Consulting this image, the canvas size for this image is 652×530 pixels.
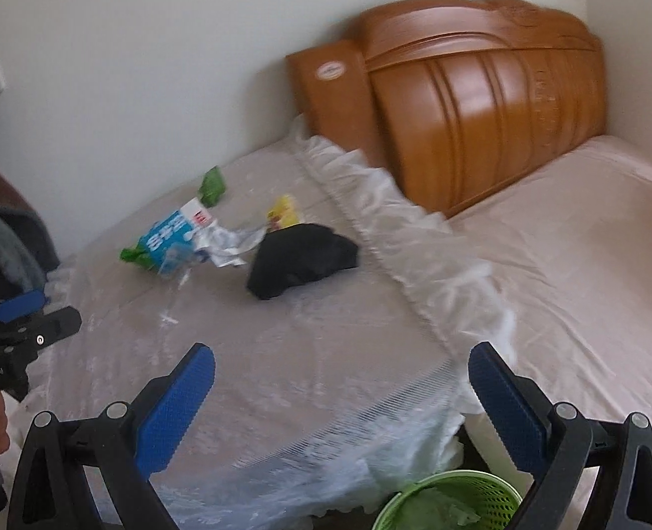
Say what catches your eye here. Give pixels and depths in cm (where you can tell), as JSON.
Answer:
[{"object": "carton", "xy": [169, 238], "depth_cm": 40.1}, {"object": "wooden headboard", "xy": [482, 96], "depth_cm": 62.2}, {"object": "green mesh bin", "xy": [442, 525]}]

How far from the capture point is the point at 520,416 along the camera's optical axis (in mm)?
68

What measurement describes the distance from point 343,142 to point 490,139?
421mm

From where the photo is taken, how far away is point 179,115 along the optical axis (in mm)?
546

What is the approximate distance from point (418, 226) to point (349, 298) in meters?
0.120

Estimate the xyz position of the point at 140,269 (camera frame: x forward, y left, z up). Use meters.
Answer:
(0.464, 0.321, -0.009)

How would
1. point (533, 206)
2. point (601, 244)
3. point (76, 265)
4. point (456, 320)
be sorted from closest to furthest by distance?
1. point (456, 320)
2. point (76, 265)
3. point (601, 244)
4. point (533, 206)

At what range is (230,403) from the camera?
27.6 centimetres

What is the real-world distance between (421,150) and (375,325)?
19.27 inches

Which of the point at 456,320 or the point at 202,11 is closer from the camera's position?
the point at 456,320

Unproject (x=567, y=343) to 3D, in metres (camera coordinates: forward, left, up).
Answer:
(0.490, -0.509, -0.171)

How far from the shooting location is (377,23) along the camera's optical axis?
0.491 meters

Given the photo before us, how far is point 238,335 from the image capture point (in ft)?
1.086

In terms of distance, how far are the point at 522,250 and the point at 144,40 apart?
997 mm

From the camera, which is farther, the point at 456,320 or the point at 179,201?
the point at 179,201

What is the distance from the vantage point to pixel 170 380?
0.087m

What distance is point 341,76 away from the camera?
20.79 inches

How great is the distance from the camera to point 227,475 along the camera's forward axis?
0.758 ft
